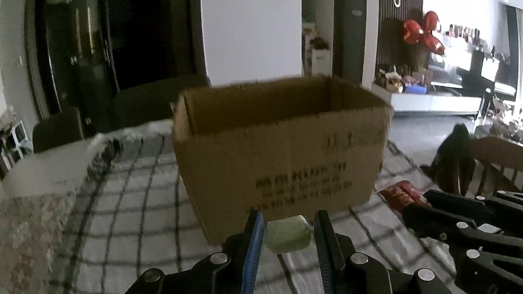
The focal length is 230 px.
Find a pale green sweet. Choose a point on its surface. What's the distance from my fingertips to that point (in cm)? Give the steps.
Where the fingertips would meet: at (287, 218), depth ≈ 13.1 cm
Pale green sweet: at (287, 233), depth ≈ 11.9 cm
Ahead = object depth − fingertip depth = 11.9 − 13.1 = -1.2 cm
Right of the fingertips ≈ 0.0 cm
Down from the fingertips ≈ 0.6 cm
Total distance = √(ahead² + right² + down²) = √((-1.2)² + 0.0² + 0.6²) = 1.3 cm
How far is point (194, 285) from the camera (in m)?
0.063
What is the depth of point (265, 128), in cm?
18.4
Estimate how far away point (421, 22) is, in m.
1.962
